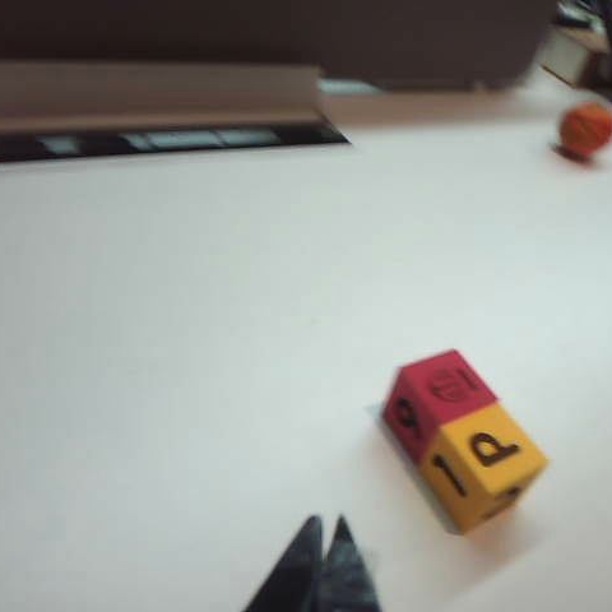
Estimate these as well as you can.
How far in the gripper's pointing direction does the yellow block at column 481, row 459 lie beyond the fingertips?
~19.4 cm

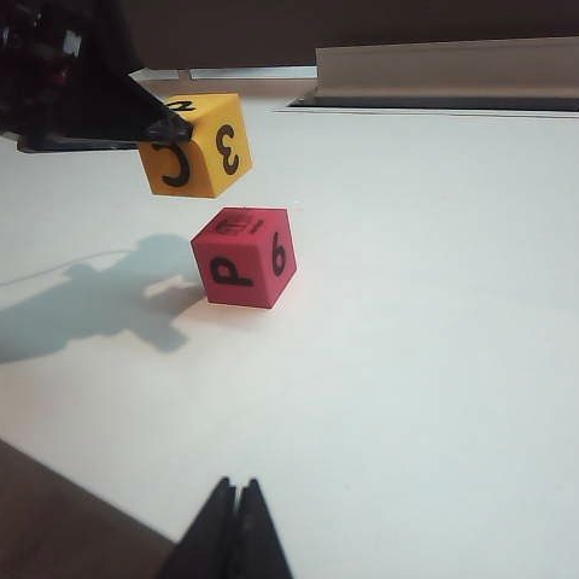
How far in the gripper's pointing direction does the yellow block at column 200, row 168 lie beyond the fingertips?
~25.6 cm

